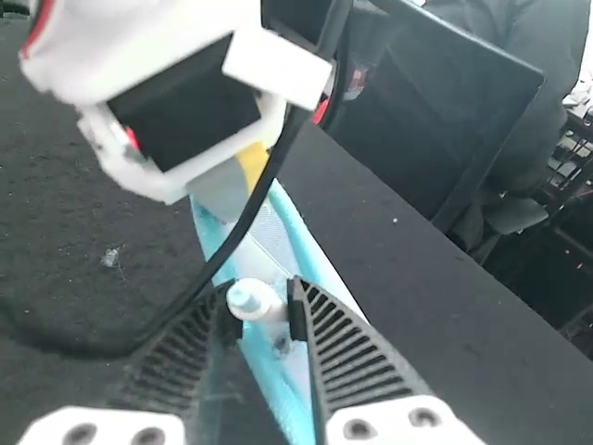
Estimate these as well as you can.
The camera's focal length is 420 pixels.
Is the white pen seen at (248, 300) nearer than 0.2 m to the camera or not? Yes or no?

Yes.

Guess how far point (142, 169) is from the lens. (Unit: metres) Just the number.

0.102

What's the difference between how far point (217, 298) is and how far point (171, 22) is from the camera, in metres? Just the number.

0.031

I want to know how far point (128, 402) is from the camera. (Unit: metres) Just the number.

0.081

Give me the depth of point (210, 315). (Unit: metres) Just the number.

0.109

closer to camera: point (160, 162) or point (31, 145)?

point (160, 162)

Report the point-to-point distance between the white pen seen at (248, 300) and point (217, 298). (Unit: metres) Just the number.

0.009

